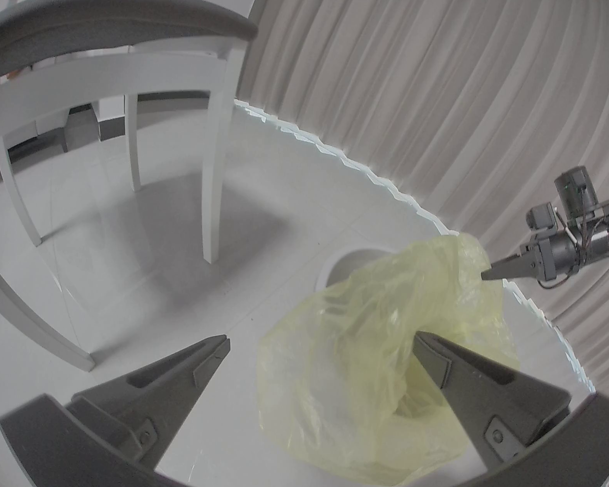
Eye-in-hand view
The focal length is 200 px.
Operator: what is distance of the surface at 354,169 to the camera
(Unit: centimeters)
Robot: approximately 126.1 centimeters
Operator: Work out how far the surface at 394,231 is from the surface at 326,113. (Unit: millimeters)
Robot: approximately 1012 millimeters
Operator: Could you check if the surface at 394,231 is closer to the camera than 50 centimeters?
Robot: no
